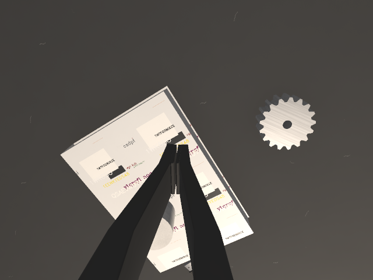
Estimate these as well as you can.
Point 202,101 lies at roughly 26.7 centimeters from the camera.
The book @ 137,154 is at a depth of 26.0 centimeters.
Of the gear @ 290,127 and point 350,260, the one in front from the camera's view is the gear @ 290,127.
The estimated depth of point 356,52 from the camera is 24.3 centimeters.
Relative to the camera, point 290,73 sits at a depth of 25.2 centimeters.
Looking through the camera, point 206,103 is about 26.7 centimeters away.
Seen from the camera, point 37,0 lies at a depth of 23.8 centimeters.
